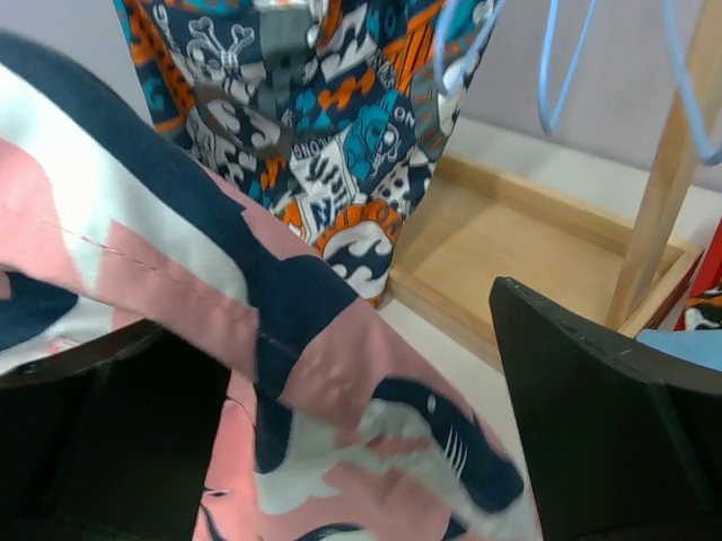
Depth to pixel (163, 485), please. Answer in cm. About 10.1 cm from the camera.
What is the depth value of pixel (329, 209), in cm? Looks like 56.0 cm.
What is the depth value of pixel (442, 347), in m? Maybe 0.510 m.
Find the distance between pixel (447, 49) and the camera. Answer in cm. Around 44.9 cm.
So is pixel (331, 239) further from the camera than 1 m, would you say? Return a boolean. false
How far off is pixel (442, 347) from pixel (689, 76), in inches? They're about 13.4 in apart.
